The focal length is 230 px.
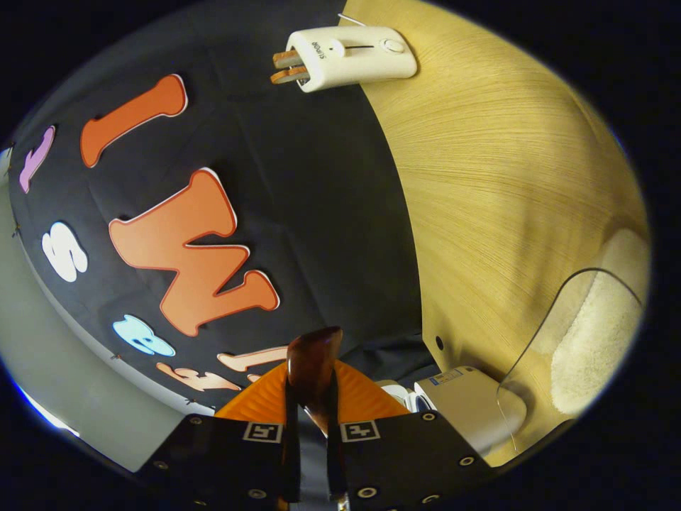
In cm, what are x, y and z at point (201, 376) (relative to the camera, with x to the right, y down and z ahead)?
(-52.0, 53.7, 63.6)

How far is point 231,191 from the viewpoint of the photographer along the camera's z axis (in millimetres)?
371

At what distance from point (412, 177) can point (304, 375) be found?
1.662ft

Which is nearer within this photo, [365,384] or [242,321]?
[365,384]

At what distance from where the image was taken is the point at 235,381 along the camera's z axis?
2.177ft

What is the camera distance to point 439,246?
1.634ft

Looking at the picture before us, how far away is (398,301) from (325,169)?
0.447 metres

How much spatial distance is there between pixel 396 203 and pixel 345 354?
0.539 meters

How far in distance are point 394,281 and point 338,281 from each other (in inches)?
6.45

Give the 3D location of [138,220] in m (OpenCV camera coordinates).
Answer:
(-0.401, -0.086, 0.317)

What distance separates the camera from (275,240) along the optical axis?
441 millimetres

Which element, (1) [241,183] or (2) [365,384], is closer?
(2) [365,384]

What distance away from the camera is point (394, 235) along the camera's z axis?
548mm

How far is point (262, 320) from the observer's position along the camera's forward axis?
512mm

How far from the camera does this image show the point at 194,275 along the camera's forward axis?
0.406 m

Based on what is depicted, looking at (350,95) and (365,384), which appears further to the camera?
(350,95)

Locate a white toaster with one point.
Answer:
(352,55)

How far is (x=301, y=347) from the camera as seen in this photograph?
94mm
